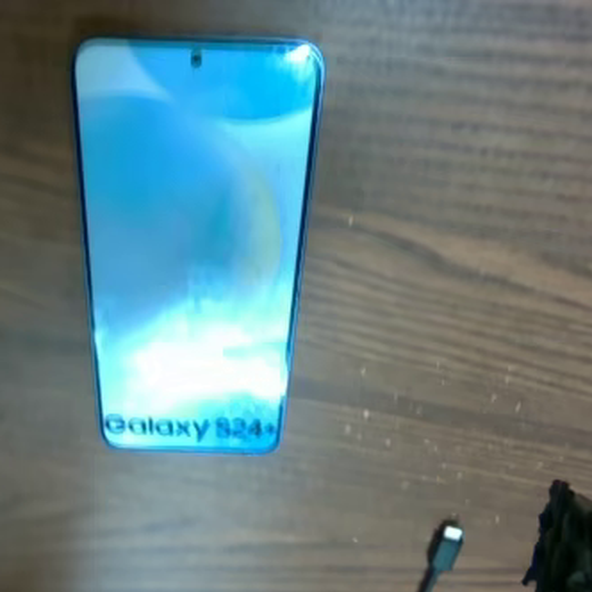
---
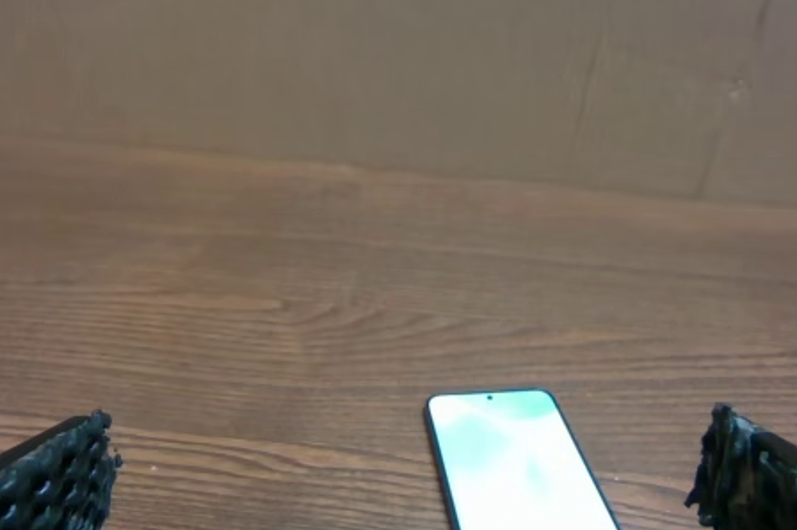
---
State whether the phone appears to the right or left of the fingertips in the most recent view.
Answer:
right
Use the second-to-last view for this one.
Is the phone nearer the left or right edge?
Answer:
left
